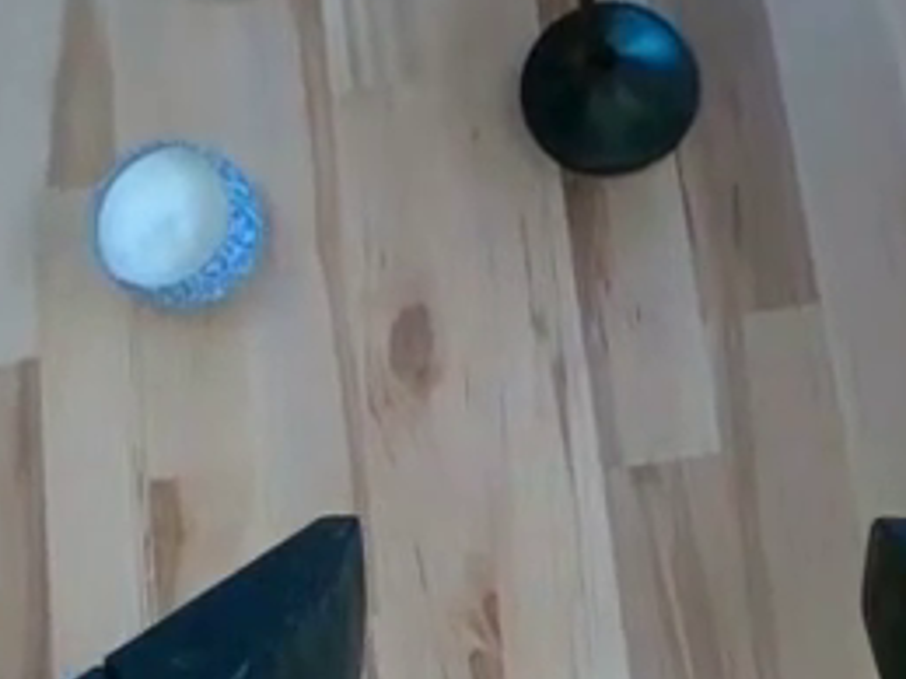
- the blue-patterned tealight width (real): 6.5 centimetres
